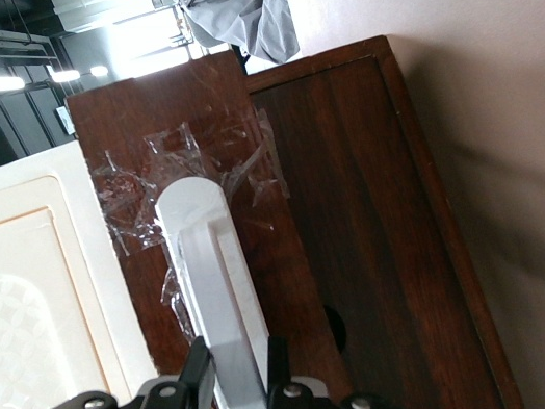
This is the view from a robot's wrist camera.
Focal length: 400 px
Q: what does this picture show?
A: a gripper is up close to a long white bar that's fixed to a dark brown wooden surface with clear tape.
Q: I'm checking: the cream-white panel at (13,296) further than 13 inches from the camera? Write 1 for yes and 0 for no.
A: 0
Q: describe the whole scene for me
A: the view is tilted, with dark brown wood panels in the middle and a long white bar held on by clear tape, right by the black gripper fingers. a cream-white panel is on the left and a plain pinkish-beige wall is on the right. up at the top there's some grey cloth and a room with bright lights.
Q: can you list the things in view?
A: there's a white bar, clear tape, dark brown wood panels, a cream-white panel, grey cloth, black gripper fingers, a plain wall and some bright lights.
